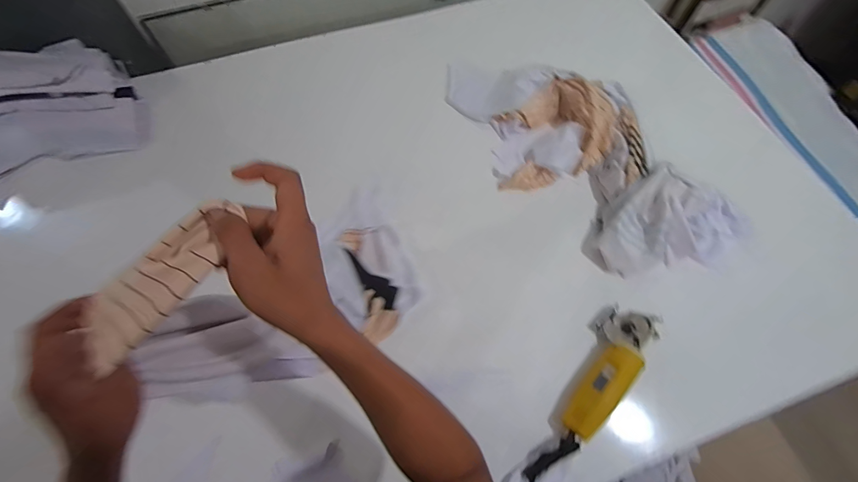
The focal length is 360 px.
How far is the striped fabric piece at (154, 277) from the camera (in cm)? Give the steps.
Endpoints: (87, 354), (240, 205)
Actual size ≈ 16.8 cm
Size in the image = √((240 − 87)² + (354 − 205)²) = 214 px
Depth = focal length × actual size / size in the image = 360 × 16.8 / 214 = 28.3 cm
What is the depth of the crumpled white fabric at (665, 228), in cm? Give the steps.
Endpoints: (606, 272), (706, 185)
Actual size ≈ 26.6 cm
Size in the image = √((706 − 606)² + (272 − 185)²) = 133 px
Depth = focal length × actual size / size in the image = 360 × 26.6 / 133 = 72.0 cm
